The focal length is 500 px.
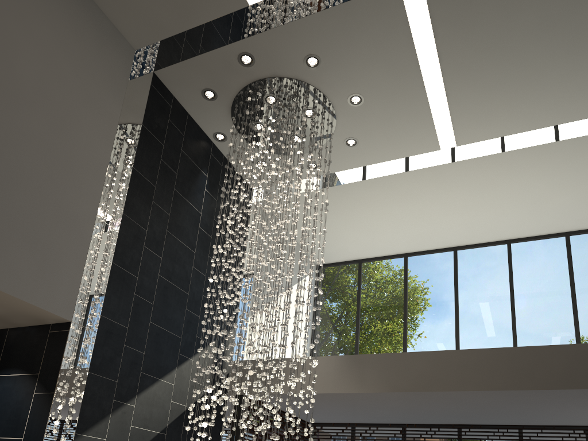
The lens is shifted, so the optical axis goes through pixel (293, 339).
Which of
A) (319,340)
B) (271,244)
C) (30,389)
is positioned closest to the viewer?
(30,389)

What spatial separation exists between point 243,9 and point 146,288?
9.56 ft

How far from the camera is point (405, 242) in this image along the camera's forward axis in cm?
871

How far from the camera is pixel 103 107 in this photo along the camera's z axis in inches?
192

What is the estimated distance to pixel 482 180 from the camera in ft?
22.8

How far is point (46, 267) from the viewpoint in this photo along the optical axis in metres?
4.18

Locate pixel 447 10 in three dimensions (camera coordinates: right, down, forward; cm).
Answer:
(144, -309, 465)

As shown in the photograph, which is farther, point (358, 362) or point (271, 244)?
point (358, 362)

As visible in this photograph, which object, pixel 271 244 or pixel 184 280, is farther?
pixel 184 280

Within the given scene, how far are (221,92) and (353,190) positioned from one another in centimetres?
247

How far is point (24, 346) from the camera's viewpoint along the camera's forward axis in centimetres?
454

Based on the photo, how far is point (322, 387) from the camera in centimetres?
639

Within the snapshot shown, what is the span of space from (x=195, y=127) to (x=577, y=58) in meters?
4.33

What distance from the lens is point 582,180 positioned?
6.78 metres

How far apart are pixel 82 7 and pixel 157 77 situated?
3.46ft

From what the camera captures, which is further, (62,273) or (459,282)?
(459,282)

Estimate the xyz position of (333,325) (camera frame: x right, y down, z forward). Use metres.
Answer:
(0.74, -0.25, 9.26)

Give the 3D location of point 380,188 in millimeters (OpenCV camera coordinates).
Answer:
(1283, -2234, 7305)

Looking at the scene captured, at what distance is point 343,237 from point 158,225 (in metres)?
4.02

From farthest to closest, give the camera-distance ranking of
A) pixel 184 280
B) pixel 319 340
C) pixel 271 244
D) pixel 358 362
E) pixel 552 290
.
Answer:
pixel 319 340, pixel 552 290, pixel 358 362, pixel 184 280, pixel 271 244

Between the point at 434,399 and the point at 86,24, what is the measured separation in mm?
5515

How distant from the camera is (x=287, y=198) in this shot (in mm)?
5227

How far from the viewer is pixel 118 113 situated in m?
5.07
